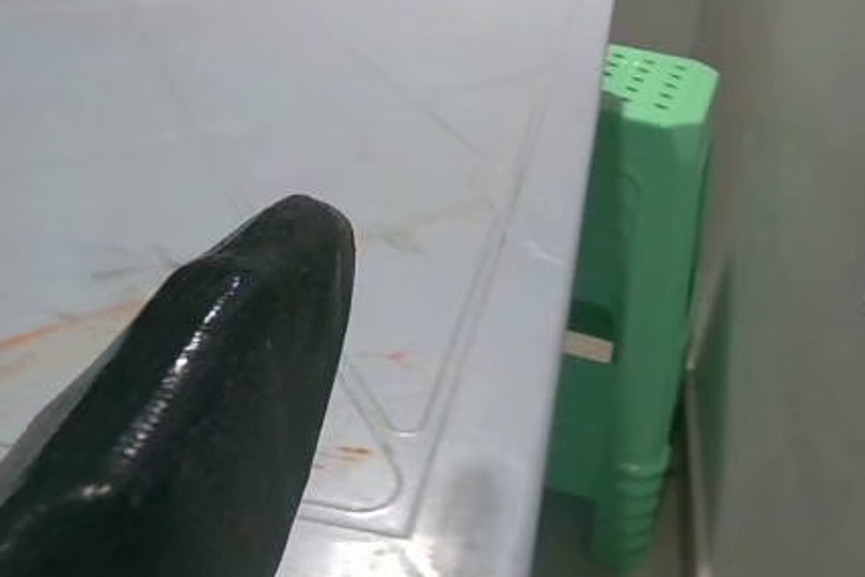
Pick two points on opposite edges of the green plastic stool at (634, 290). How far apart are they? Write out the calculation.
Actual size ≈ 64.0 cm
Edges: (595, 556), (669, 56)
Apparent size = √((669 - 595)² + (556 - 56)²) = 505 px
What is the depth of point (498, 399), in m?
0.228
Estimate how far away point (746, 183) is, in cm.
106.1
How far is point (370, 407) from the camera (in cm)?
21.5
